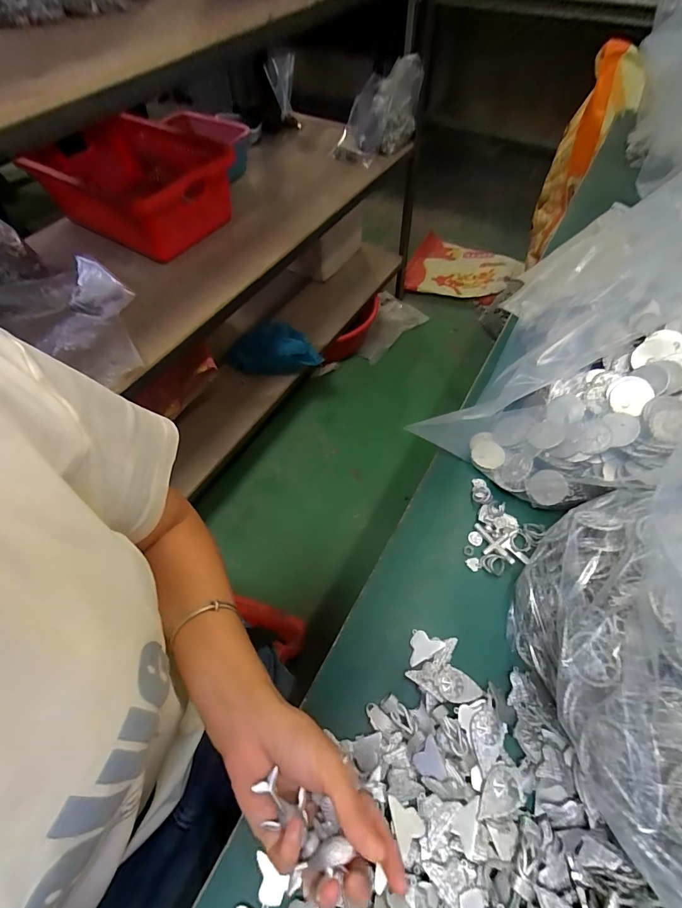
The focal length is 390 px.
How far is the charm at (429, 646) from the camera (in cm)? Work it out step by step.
Endpoints: (416, 630), (416, 667)
Physical size ≈ 3.5 cm
Apparent size = 667 - 630 = 37 px
Distance from the camera = focal length · physical size / apparent size = 390 · 3.5 / 37 = 36.9 cm
